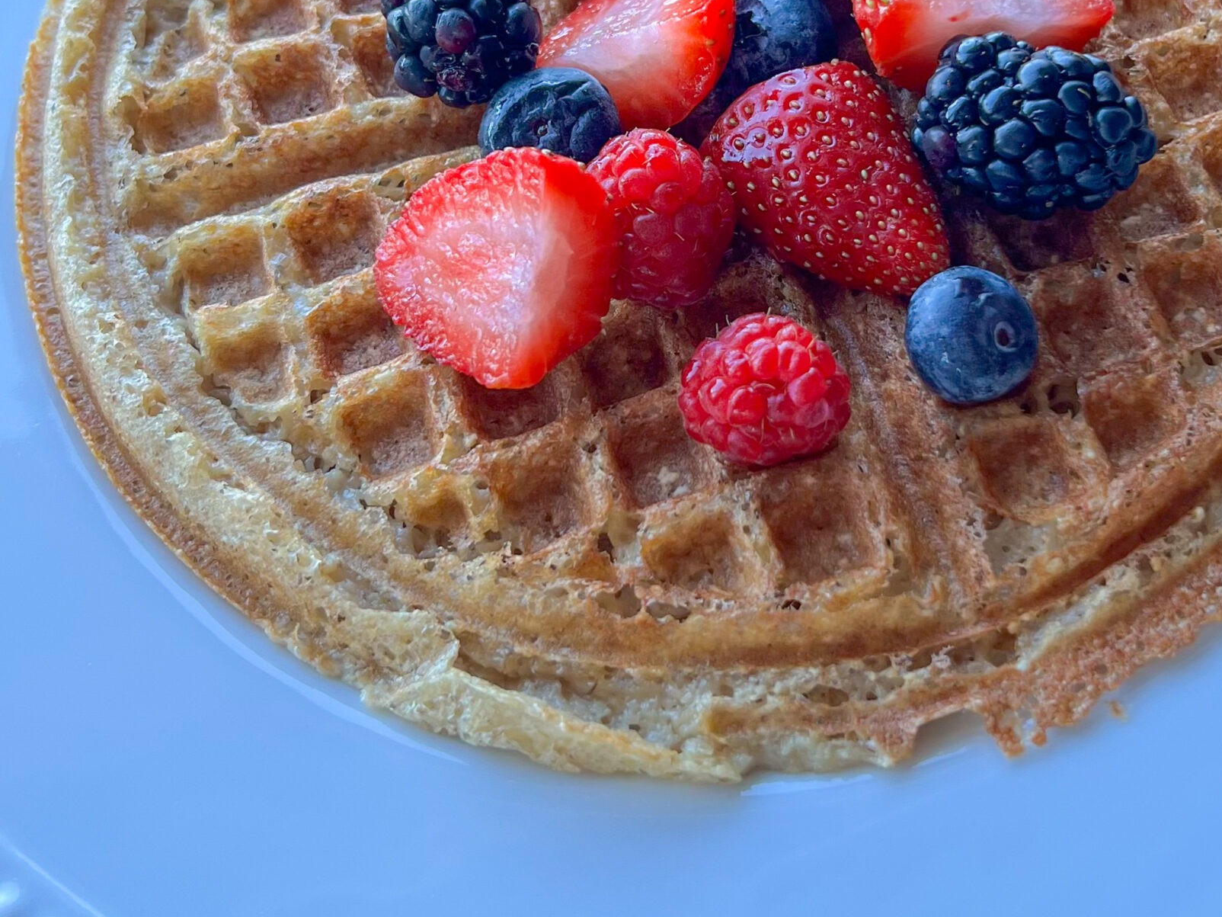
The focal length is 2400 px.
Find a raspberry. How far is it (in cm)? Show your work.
Position in the image: (666, 217)
Edges: (642, 127), (685, 305)
Apparent span = √((685 − 642)² + (305 − 127)²) = 183 px
Real span ≈ 2.3 cm
Distance from the camera = focal length × real span ÷ apparent span = 2400 × 2.3 ÷ 183 = 30.2 cm
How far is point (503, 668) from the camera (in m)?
0.30
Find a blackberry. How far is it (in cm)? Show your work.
Position in the image: (1030, 126)
Edges: (921, 100), (1153, 155)
Apparent span = √((1153 − 921)² + (155 − 100)²) = 238 px
Real span ≈ 3.0 cm
Distance from the camera = focal length × real span ÷ apparent span = 2400 × 3.0 ÷ 238 = 30.3 cm
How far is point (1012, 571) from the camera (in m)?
0.30
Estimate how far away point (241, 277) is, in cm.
32.6
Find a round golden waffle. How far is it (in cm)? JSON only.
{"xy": [596, 463], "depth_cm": 30.5}
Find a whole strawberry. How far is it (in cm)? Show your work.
Position in the image: (831, 178)
Edges: (750, 91), (925, 277)
Apparent span = √((925 − 750)² + (277 − 91)²) = 255 px
Real span ≈ 3.3 cm
Distance from the camera = focal length × real span ÷ apparent span = 2400 × 3.3 ÷ 255 = 31.1 cm
